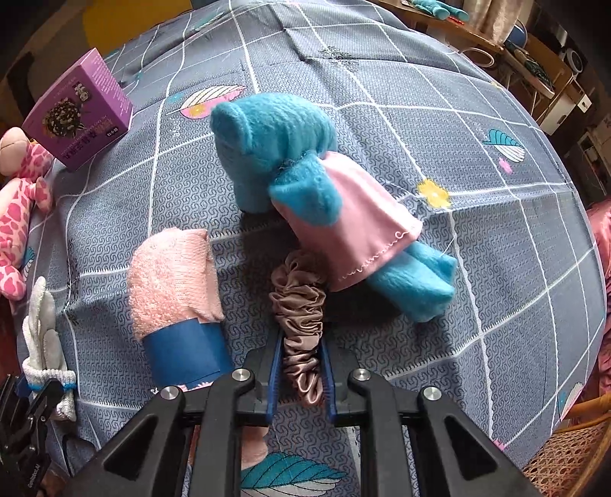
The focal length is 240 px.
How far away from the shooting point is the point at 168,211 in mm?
150

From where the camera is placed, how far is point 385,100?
0.571 feet

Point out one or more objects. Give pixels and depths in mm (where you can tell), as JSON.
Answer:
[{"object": "quilted bench", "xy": [477, 249], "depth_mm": 132}, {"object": "satin scrunchie", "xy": [300, 325], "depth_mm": 100}, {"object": "rolled pink towel", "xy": [172, 279]}, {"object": "blue plush elephant", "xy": [283, 153], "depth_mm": 93}]

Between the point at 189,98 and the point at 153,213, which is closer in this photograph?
the point at 153,213

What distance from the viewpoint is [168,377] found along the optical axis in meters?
0.085

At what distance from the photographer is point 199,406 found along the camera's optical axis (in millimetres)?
64

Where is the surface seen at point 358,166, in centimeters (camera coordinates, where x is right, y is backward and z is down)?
(2.8, -10.2, -4.7)

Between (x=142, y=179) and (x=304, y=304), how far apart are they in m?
0.177

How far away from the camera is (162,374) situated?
86 millimetres

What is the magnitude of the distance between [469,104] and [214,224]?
1.045ft

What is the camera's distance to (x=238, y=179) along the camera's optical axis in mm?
107

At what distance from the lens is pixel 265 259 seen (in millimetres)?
136

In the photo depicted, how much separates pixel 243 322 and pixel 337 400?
0.073 m

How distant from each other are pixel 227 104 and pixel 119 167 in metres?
0.177

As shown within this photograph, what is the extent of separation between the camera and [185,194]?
0.503 ft

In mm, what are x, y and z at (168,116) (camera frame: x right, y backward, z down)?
(-138, -179, -157)

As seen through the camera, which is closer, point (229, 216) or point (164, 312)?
point (164, 312)

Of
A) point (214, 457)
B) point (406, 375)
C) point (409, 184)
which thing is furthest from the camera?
point (409, 184)
